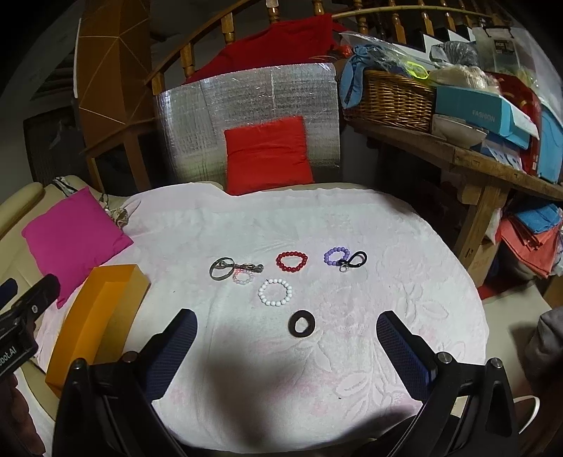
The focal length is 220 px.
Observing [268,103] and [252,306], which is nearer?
[252,306]

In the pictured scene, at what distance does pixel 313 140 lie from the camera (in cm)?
105.0

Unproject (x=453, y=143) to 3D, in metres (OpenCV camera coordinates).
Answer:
(0.416, -0.258, 0.366)

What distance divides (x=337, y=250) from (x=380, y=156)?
0.903m

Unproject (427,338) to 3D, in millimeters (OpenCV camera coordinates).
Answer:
(239, 151, 284)

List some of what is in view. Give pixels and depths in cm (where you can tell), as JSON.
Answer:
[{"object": "wicker basket", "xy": [391, 98], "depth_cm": 56.0}, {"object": "small pink bead ring", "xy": [242, 278]}, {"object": "dark ring", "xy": [304, 323]}, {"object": "white bead bracelet", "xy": [274, 292]}, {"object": "red bead bracelet", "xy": [291, 261]}, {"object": "white cloth", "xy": [352, 334], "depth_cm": 31.6}]

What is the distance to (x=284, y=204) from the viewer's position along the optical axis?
709 mm

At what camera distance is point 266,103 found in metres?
0.932

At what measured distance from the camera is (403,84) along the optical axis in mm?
498

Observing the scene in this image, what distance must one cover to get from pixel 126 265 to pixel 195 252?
0.624ft

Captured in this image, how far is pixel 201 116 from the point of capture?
0.950m

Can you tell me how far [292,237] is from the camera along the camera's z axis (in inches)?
21.41

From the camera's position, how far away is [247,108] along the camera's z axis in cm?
94.4

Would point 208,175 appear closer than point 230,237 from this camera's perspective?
No

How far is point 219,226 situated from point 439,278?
1.978 feet

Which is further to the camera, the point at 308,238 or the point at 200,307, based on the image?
the point at 308,238

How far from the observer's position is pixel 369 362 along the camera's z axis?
0.904 ft

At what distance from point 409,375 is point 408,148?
2.221 feet
